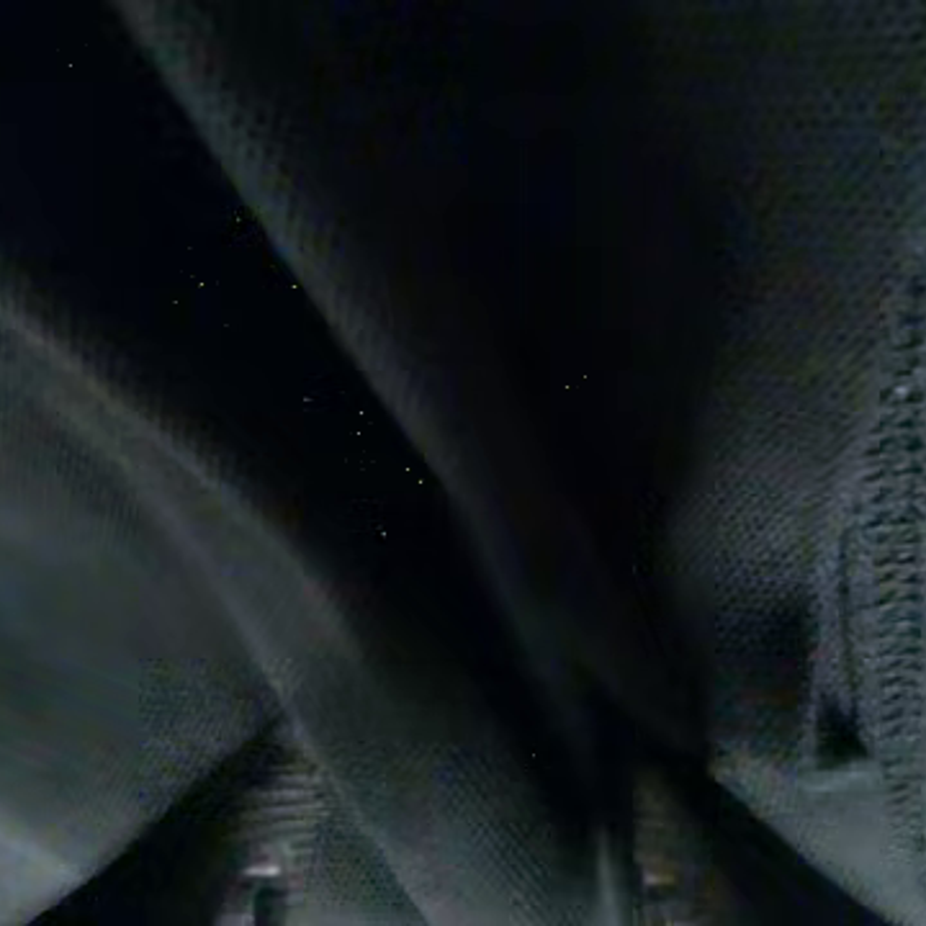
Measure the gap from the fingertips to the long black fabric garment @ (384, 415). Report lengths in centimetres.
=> About 4.4 cm.
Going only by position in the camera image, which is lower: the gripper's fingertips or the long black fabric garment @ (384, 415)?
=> The gripper's fingertips.
